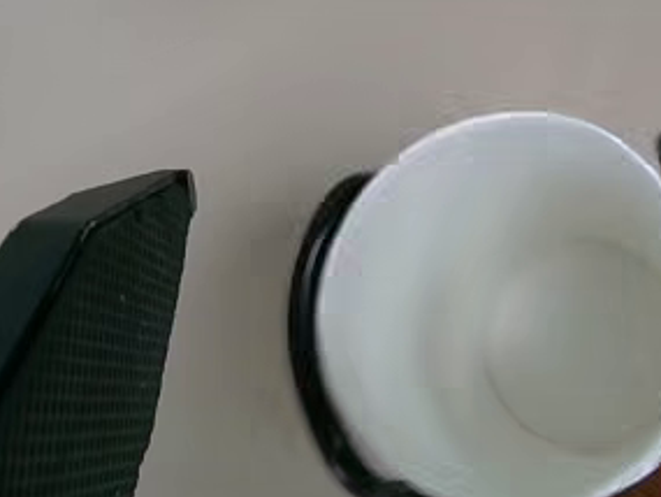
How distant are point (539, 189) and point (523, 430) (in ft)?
0.229

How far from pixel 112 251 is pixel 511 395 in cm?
19.1

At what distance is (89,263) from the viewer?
77 millimetres

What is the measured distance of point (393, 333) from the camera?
0.220m

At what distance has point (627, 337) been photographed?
0.243m

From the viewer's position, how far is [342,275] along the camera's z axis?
20.3 cm

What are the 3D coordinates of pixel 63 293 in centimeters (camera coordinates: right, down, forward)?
(-2.0, 0.3, 7.2)

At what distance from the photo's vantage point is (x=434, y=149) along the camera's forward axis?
0.657ft

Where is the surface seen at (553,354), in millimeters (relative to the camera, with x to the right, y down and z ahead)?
(61, 29, 252)

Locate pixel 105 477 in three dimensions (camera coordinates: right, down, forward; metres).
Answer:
(-0.019, 0.019, 0.081)

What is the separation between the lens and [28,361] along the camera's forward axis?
0.220 ft

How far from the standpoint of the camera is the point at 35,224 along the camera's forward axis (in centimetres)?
8.0

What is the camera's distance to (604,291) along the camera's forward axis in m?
0.247

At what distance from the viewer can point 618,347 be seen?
0.244m
